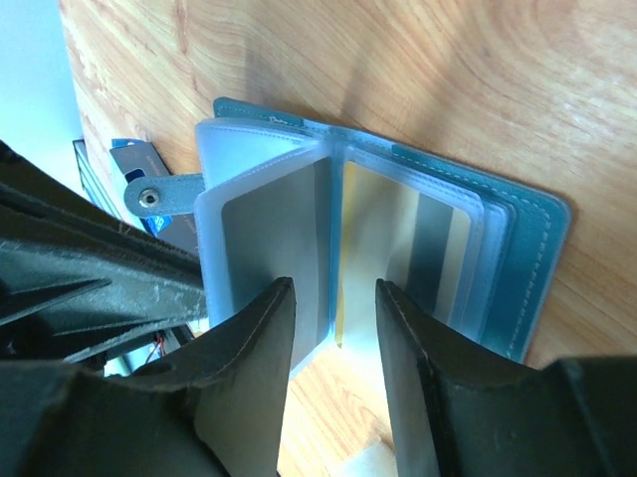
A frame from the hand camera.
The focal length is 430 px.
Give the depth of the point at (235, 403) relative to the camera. 69 millimetres
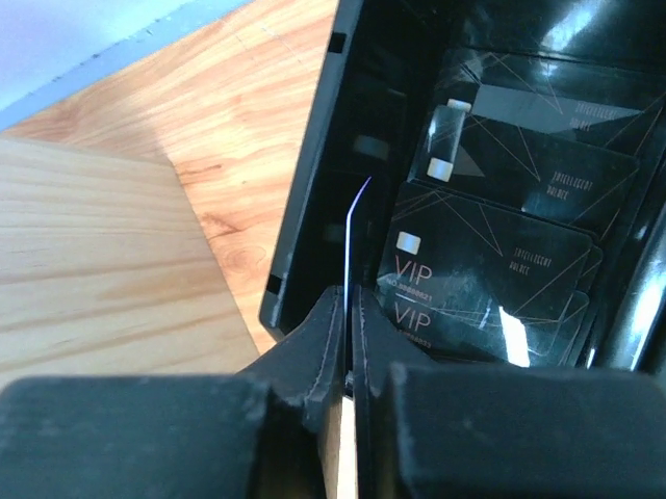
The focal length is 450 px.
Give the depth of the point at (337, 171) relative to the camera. 170 millimetres
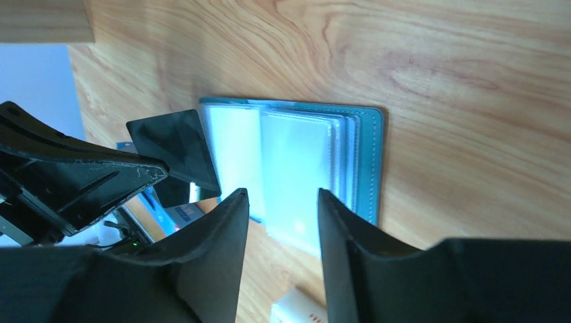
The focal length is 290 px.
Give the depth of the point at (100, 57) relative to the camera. 398 millimetres
